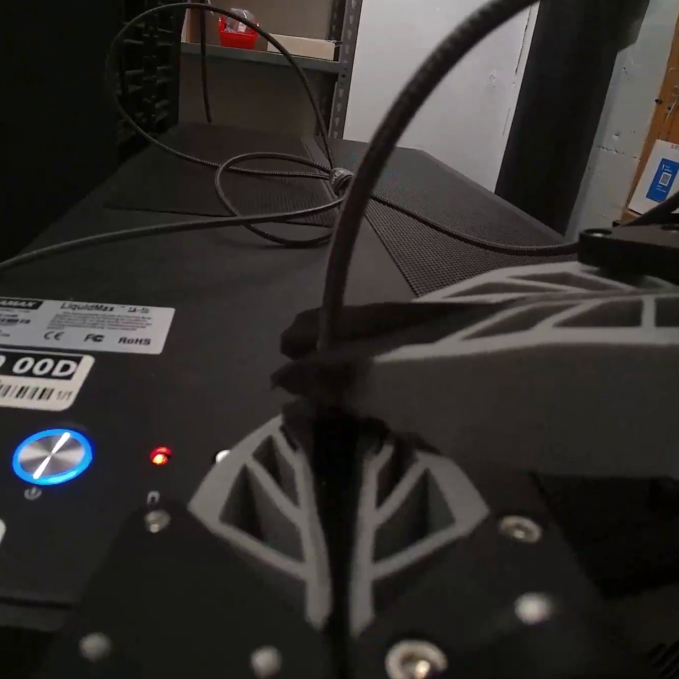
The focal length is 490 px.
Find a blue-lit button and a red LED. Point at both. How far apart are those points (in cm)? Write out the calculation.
Blue-lit button: pixel (53, 455), depth ≈ 10.5 cm
Red LED: pixel (160, 455), depth ≈ 11.2 cm
Offset in the image plane ≈ 2.3 cm
Depth offset = 11.2 − 10.5 = 0.7 cm
Total distance = √(offset in the image plane² + depth offset²) = √(2.3² + 0.7²) = 2.4 cm
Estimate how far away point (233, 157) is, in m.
0.435
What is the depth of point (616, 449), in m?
0.076
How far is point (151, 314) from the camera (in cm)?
16.8
